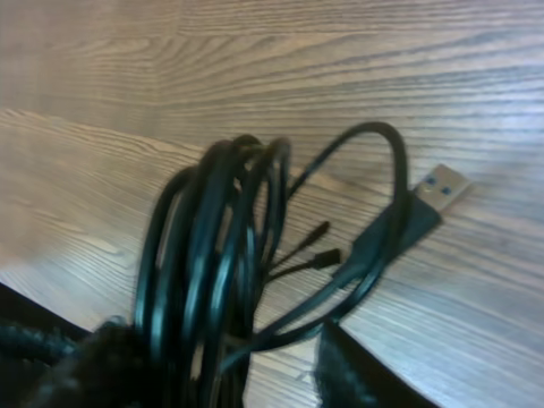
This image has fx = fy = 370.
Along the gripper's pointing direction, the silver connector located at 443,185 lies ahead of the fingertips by 18 cm.
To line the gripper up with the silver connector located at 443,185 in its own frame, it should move 16 cm right and 3 cm down.
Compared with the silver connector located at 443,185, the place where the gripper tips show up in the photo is lower.
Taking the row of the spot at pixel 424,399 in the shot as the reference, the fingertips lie above it.
